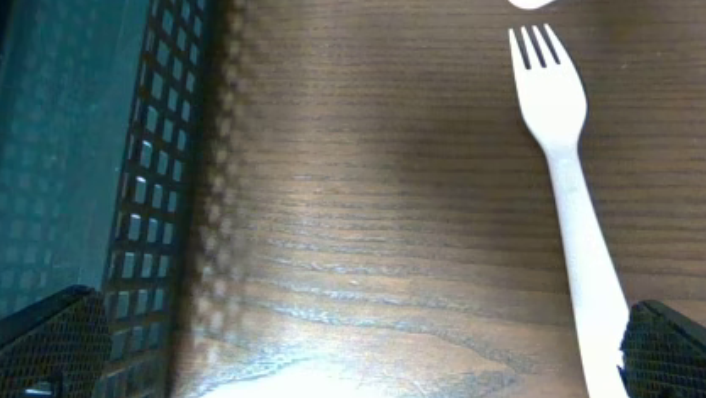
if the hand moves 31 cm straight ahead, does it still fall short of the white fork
No.
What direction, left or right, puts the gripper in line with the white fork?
Right.
